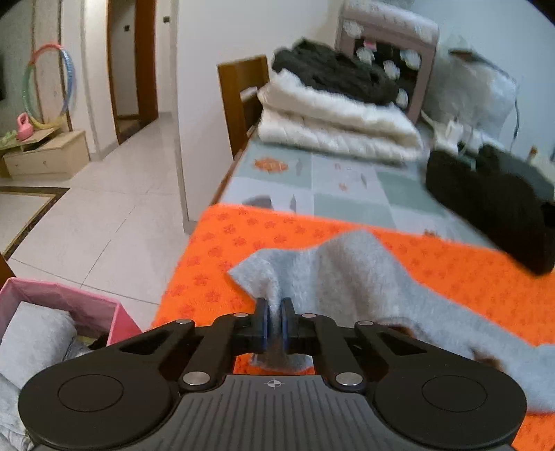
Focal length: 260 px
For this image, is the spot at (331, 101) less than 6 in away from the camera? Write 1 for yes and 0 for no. 0
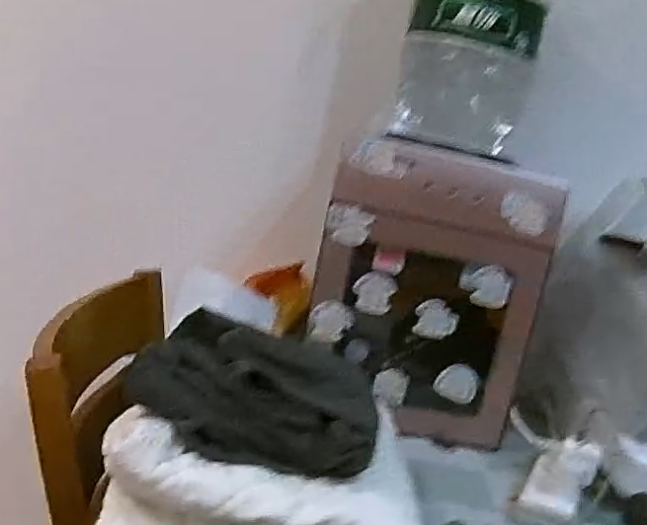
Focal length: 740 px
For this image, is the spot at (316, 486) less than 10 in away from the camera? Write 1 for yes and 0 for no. 0
